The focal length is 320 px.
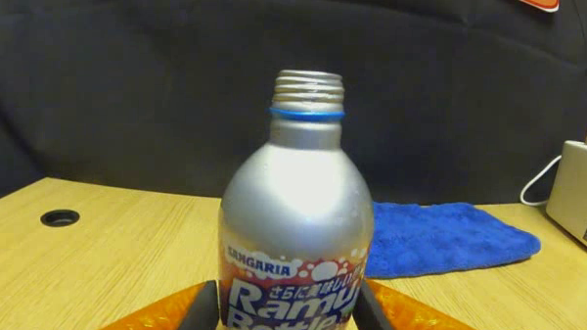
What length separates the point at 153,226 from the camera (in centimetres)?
34.5

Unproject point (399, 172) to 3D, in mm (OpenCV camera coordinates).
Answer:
(159, 14, 452)

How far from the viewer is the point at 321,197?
3.91 inches

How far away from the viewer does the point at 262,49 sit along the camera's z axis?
14.70 inches

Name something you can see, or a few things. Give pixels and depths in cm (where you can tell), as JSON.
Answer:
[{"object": "water bottle", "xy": [293, 255]}, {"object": "blue towel", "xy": [451, 237], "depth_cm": 34.1}]

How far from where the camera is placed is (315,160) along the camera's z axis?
10.4 centimetres

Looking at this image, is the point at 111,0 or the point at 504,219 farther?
the point at 504,219

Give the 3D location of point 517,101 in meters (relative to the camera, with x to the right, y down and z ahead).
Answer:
(0.377, -0.116, 0.420)

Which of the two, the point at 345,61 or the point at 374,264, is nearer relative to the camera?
the point at 374,264

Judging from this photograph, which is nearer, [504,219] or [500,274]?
[500,274]

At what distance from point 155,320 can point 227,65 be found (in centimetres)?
35.4

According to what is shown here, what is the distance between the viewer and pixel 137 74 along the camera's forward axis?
0.375 m

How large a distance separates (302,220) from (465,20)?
1.431 ft

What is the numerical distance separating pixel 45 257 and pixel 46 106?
0.952ft

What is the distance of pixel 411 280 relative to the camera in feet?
0.915

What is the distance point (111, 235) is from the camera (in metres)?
0.305

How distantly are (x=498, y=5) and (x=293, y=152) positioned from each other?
0.473m

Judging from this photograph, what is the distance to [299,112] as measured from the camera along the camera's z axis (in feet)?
0.333
